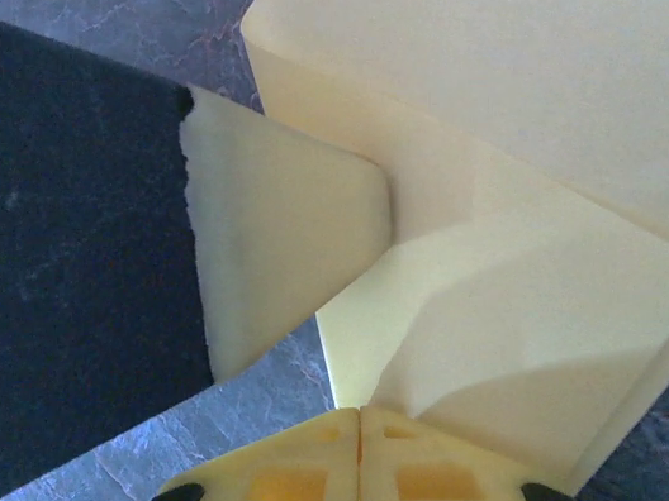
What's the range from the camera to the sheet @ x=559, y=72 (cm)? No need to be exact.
The camera is 7 centimeters from the sheet @ x=559, y=72.

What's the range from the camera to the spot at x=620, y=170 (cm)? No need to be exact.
The camera is 6 centimeters from the spot at x=620, y=170.

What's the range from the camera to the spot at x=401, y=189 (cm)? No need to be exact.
The camera is 9 centimeters from the spot at x=401, y=189.

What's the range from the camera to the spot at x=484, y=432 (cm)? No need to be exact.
The camera is 8 centimeters from the spot at x=484, y=432.

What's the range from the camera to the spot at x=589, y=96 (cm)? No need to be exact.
The camera is 7 centimeters from the spot at x=589, y=96.

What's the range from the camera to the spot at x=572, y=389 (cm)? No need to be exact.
The camera is 7 centimeters from the spot at x=572, y=389.

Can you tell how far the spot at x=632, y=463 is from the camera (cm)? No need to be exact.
Around 7 centimeters.

